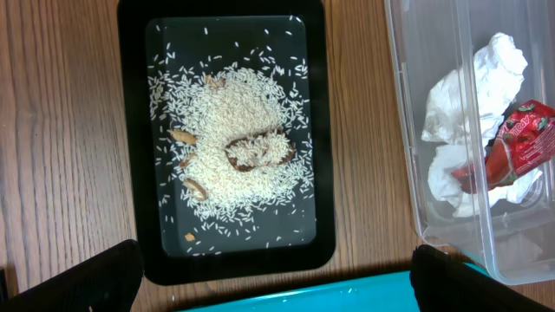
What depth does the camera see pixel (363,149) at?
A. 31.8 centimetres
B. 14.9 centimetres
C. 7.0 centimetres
A
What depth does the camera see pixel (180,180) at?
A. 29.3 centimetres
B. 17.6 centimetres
A
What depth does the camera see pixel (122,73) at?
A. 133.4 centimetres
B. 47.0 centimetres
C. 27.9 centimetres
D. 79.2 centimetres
C
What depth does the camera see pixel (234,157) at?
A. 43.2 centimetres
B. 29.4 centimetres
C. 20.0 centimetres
B
